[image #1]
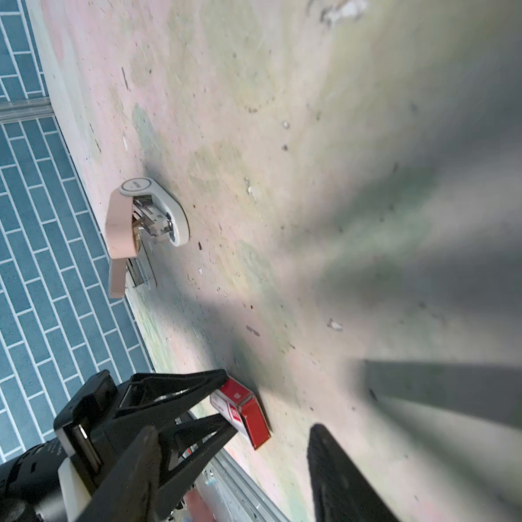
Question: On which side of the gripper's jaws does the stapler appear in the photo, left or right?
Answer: Left.

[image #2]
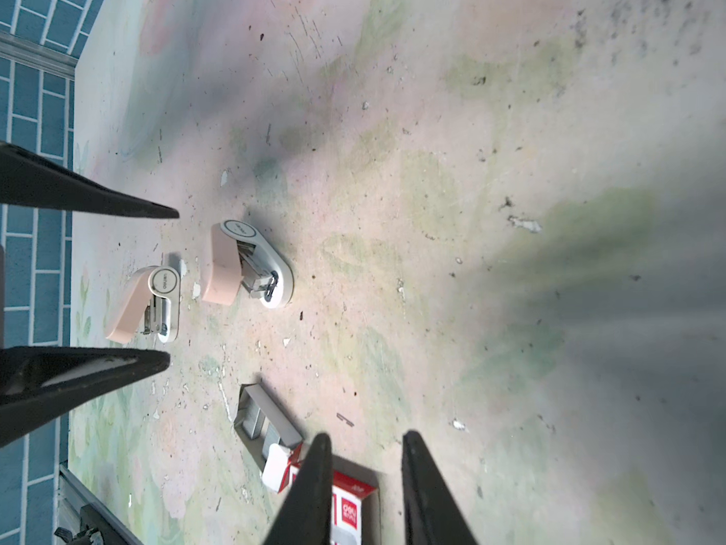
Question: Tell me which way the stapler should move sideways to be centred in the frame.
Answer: Right.

